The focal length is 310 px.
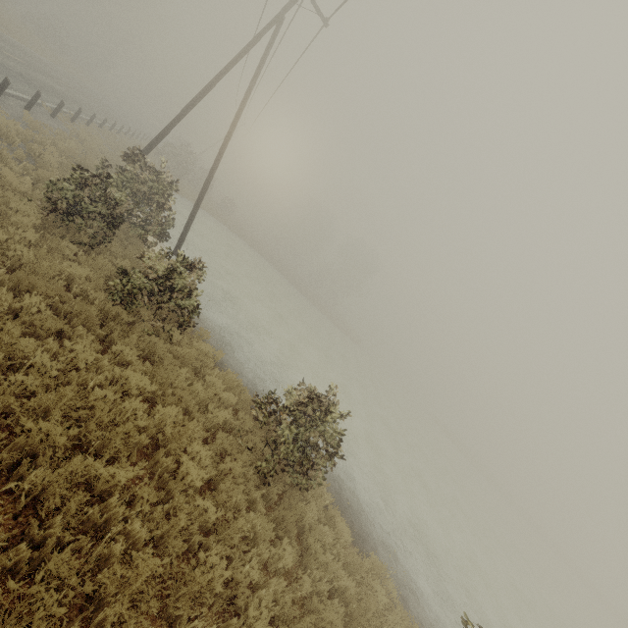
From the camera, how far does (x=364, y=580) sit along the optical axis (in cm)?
688

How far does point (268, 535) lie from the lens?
5.96m

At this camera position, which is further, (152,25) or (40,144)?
(152,25)

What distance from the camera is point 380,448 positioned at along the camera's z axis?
18594 mm

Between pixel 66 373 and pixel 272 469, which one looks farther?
pixel 272 469

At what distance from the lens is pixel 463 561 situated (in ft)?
48.9

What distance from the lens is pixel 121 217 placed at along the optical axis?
913 centimetres

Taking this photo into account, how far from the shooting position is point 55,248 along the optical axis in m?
7.85

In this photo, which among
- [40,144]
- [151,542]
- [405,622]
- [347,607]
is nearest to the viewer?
[151,542]

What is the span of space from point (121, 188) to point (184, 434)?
8.95 meters

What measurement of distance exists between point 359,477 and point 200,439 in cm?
820

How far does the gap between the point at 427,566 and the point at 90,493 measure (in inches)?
465

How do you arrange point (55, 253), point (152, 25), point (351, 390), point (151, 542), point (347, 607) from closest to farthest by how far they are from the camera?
point (151, 542), point (347, 607), point (55, 253), point (351, 390), point (152, 25)

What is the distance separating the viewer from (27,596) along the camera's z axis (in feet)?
9.83

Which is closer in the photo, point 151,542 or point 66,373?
point 151,542

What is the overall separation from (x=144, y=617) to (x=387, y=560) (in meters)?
7.69

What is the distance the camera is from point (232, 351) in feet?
39.7

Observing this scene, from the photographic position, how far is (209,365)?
9172 mm

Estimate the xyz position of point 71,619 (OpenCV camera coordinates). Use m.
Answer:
(-2.63, 3.30, 3.39)

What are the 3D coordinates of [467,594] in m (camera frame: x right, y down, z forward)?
(6.01, 10.96, 12.28)

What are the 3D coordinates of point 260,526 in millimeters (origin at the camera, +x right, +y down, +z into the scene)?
(-1001, 3977, 5879)
